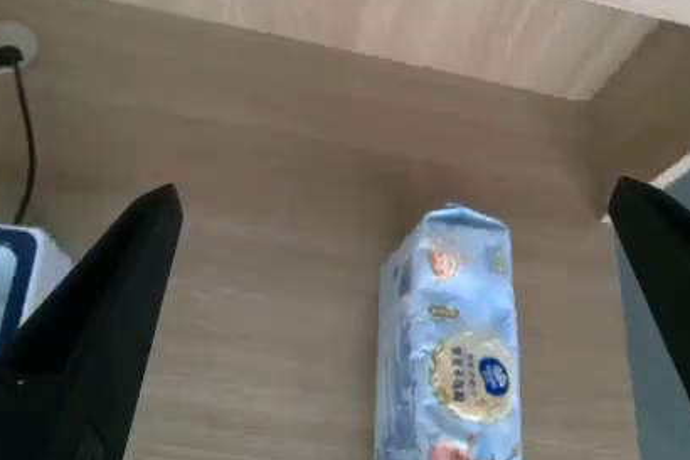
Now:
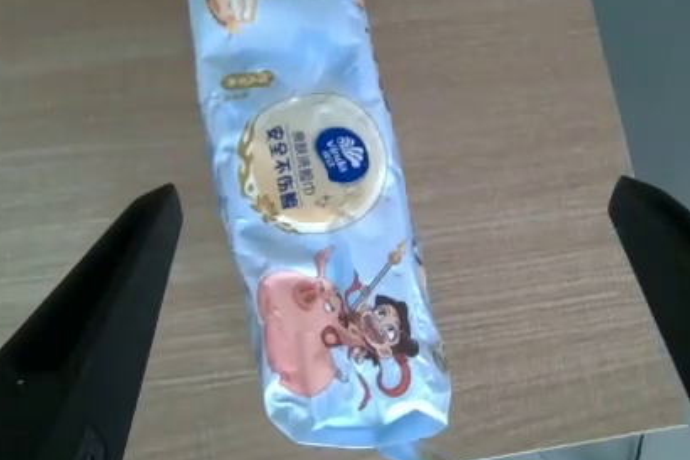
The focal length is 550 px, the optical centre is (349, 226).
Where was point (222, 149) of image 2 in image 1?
[421, 350]
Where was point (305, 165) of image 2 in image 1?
[472, 376]
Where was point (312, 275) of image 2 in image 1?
[464, 448]
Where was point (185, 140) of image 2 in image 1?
[337, 315]
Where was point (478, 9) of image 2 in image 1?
[548, 282]
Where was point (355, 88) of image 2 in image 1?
[506, 336]
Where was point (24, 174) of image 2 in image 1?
[217, 304]
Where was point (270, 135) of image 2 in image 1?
[453, 351]
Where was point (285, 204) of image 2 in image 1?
[455, 398]
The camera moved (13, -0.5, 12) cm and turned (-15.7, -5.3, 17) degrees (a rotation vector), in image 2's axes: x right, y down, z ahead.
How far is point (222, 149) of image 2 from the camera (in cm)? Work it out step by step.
Match in image 1: (421, 350)
Lens distortion: small
Without the rotation = (421, 350) rotated by (15.7, 5.3, -17) degrees = (482, 166)
Parallax in x = 482 - 222 = 260 px
Pixels from centre = 482 - 349 = 133 px
Depth = (focal length * move right - pixels from centre * move ahead) / parallax = (550 * 13 - 133 * 12) / 260 = (7150 - 1596) / 260 = 5554 / 260 = 21.4 cm
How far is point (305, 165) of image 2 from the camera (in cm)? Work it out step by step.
Match in image 1: (472, 376)
Lens distortion: small
Without the rotation = (472, 376) rotated by (15.7, 5.3, -17) degrees = (539, 176)
Parallax in x = 539 - 305 = 234 px
Pixels from centre = 539 - 349 = 190 px
Depth = (focal length * move right - pixels from centre * move ahead) / parallax = (550 * 13 - 190 * 12) / 234 = (7150 - 2280) / 234 = 4870 / 234 = 20.8 cm
